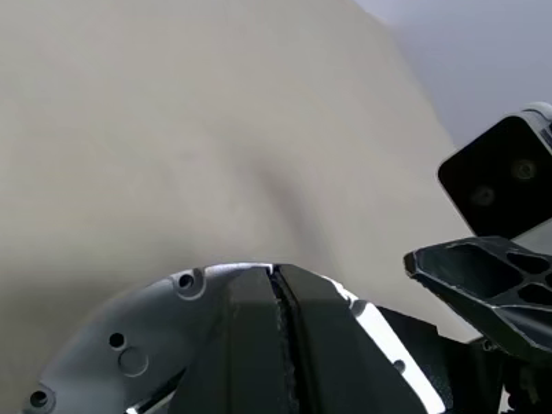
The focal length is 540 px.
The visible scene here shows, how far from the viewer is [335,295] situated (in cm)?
8.1

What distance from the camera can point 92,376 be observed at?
0.107m

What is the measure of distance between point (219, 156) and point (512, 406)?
0.174 meters

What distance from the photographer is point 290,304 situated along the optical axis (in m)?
0.077

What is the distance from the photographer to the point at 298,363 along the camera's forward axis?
0.068 meters

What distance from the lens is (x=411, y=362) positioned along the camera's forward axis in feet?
0.388

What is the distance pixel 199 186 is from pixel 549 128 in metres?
0.143

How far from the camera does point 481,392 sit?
18.3cm

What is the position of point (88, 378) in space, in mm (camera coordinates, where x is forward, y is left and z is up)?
(107, 39, -36)

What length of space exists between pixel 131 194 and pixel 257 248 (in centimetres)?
7.2

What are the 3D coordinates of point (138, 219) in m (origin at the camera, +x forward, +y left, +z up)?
(0.212, 0.055, -0.005)

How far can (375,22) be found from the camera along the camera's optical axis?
2.855 ft

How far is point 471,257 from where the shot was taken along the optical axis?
5.56 inches

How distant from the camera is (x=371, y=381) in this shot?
0.066m

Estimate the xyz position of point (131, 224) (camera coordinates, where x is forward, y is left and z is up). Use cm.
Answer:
(20.8, 5.7, -0.7)
